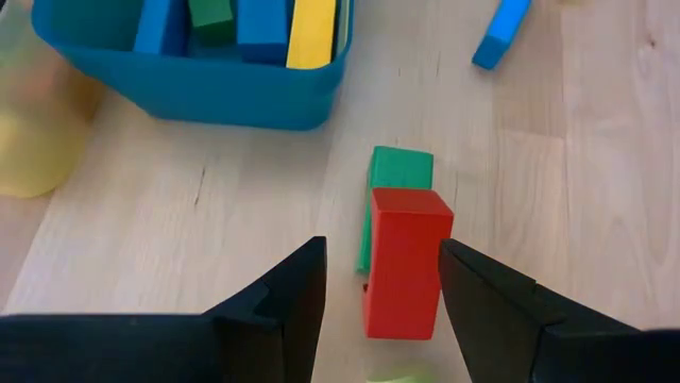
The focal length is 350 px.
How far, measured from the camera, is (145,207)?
0.596 feet

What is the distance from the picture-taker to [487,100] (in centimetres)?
21.3

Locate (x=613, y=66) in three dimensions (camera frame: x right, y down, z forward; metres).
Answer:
(0.181, -0.086, 0.228)

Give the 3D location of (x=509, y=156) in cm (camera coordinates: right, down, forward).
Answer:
(9.9, -2.3, 20.3)

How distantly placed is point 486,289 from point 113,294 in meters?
0.17

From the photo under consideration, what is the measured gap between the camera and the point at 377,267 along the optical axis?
0.449ft

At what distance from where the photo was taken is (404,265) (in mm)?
136

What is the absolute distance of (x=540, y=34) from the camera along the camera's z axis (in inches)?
9.10

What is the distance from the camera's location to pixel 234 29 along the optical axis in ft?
0.67

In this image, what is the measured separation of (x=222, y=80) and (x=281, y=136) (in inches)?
2.21

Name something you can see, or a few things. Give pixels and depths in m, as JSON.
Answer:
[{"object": "red block", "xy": [405, 261], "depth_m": 0.136}, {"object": "green block", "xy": [398, 182], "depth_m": 0.162}]

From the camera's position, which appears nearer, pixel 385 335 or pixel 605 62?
pixel 385 335

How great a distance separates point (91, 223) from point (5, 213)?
1.72 inches

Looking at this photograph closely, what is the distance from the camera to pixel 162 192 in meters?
0.18

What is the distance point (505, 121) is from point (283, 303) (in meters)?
0.19

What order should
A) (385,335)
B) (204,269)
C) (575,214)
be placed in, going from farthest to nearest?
1. (575,214)
2. (204,269)
3. (385,335)

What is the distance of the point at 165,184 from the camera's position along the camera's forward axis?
186 millimetres

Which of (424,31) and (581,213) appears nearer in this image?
(581,213)
